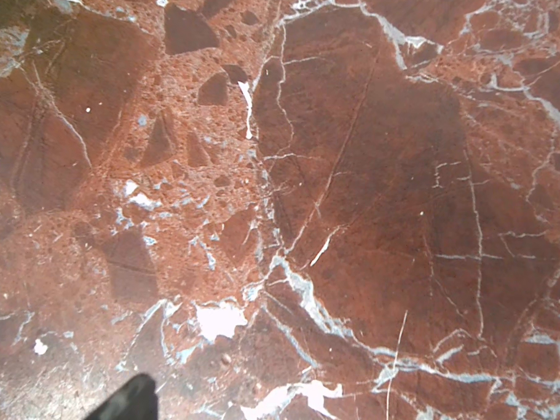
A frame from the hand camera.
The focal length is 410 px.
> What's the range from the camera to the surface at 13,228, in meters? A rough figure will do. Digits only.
0.22
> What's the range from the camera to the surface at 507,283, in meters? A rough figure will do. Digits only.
0.17
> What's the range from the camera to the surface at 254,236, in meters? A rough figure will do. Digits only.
0.20
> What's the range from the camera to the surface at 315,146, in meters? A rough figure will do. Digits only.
0.20
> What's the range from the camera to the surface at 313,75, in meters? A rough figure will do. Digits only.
0.20
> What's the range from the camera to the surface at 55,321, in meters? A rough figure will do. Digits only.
0.21
